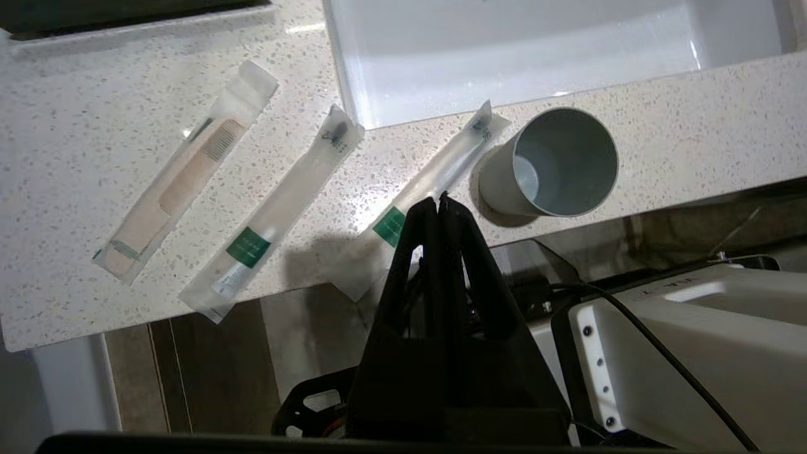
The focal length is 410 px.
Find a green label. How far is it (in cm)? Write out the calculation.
Position in the image: (248, 248)
Edge pixels: (237, 260), (258, 235)
Apparent size = √((258 − 237)² + (260 − 235)²) = 33 px
True size ≈ 2.8 cm
Depth = focal length × true size / apparent size = 410 × 2.8 / 33 = 34.8 cm
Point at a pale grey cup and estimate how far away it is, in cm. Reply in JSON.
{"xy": [547, 175], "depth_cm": 37.2}
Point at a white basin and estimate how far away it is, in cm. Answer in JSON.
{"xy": [446, 54], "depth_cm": 52.9}
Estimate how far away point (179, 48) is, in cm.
36.5
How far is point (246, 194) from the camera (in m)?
0.367
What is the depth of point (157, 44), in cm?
36.3
